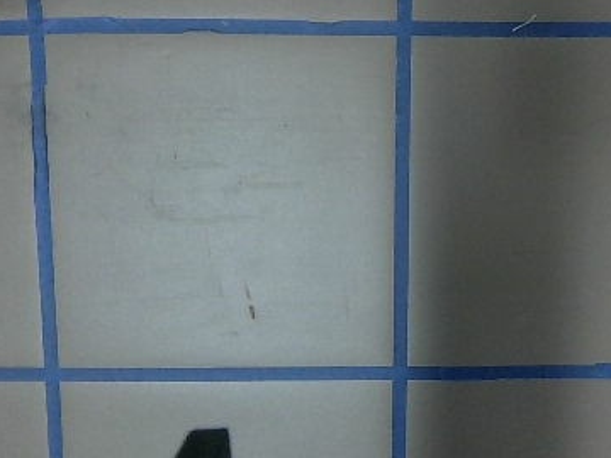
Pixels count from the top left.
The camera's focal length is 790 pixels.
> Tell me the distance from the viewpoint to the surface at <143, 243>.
56 cm
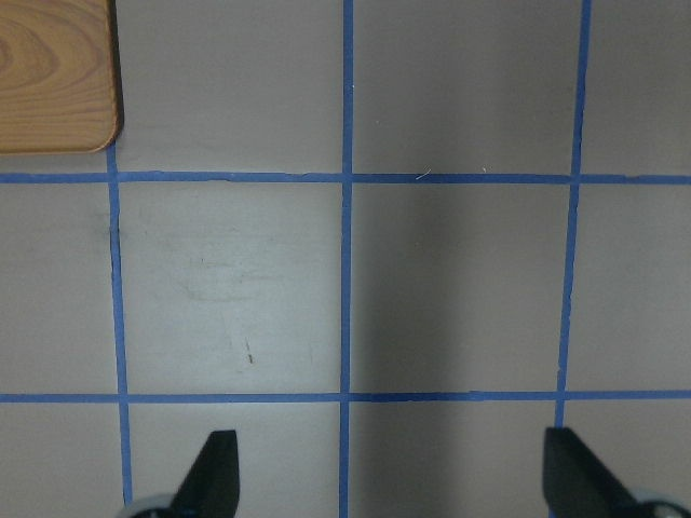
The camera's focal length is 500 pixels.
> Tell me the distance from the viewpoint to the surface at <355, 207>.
53 cm
